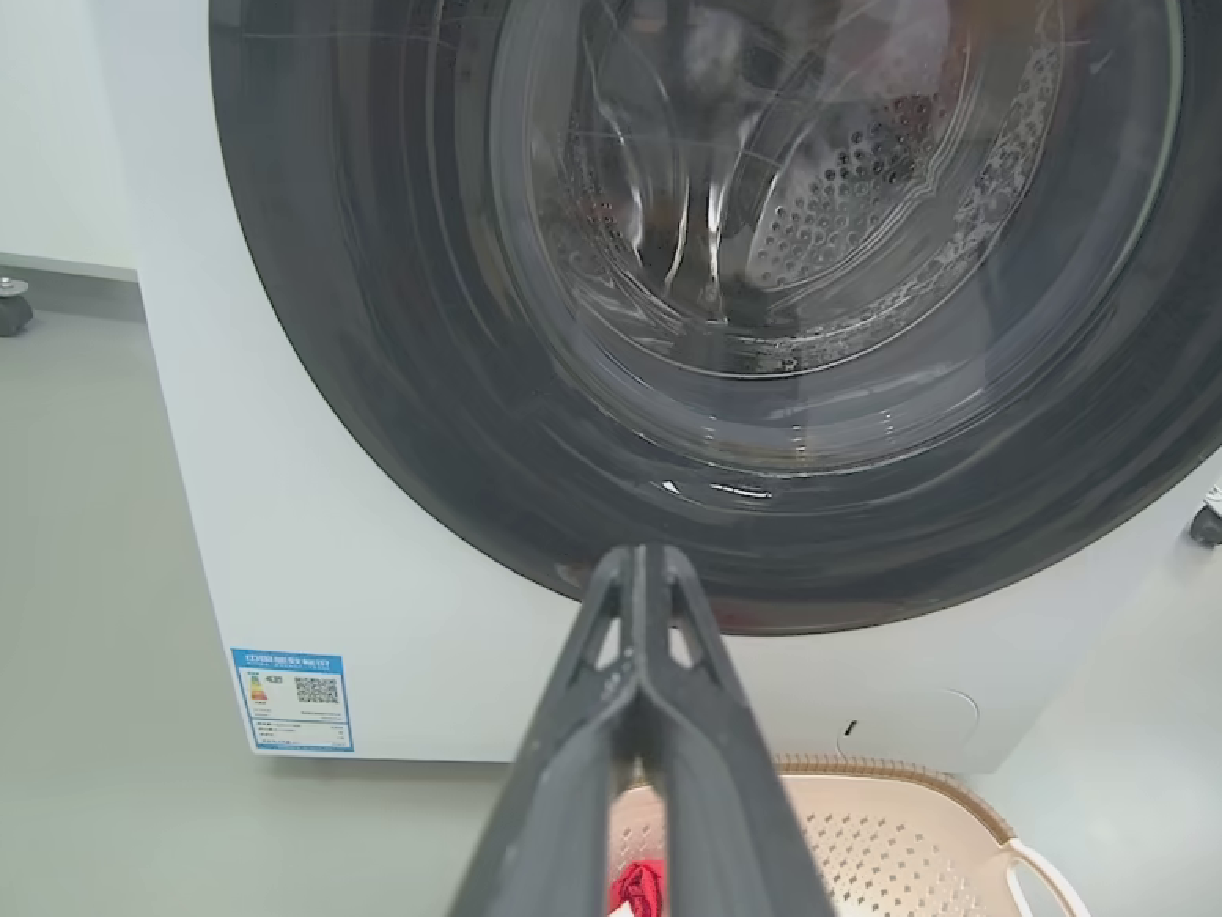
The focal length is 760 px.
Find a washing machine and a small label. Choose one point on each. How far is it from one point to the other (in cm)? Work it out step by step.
Washing machine: at (790, 257), depth ≈ 39.8 cm
Small label: at (293, 681), depth ≈ 52.4 cm
Difference in the image plane ≈ 40.2 cm
Depth difference = 52.4 - 39.8 = 12.6 cm
Straight-line distance = sqrt(difference in the image plane^2 + depth difference^2) = sqrt(40.2^2 + 12.6^2) = 42.1 cm
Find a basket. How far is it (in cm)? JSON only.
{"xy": [922, 854], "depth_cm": 50.6}
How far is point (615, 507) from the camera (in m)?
0.418
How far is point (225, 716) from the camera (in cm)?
61.3
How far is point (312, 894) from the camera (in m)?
0.523
